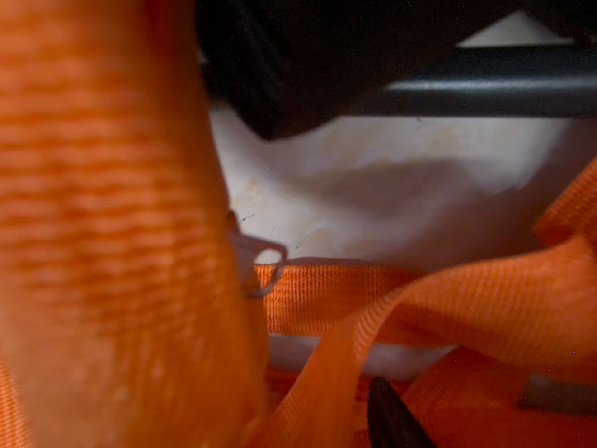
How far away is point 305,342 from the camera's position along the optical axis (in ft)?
0.392

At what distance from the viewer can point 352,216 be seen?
0.122 meters

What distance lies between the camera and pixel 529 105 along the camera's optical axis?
83 millimetres

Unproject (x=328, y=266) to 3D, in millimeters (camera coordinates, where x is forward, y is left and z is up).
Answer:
(118, -11, -15)

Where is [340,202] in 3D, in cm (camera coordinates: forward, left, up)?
(12.3, -1.7, 0.8)

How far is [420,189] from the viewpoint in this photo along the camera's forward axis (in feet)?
0.383

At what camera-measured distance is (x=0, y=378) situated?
0.420 ft

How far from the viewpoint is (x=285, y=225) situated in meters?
0.127

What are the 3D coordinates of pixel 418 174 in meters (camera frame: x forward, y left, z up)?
(0.117, -0.046, 0.018)

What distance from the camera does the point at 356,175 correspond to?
12.3 centimetres

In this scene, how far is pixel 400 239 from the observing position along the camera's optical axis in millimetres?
117

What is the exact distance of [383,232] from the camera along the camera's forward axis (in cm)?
11.9
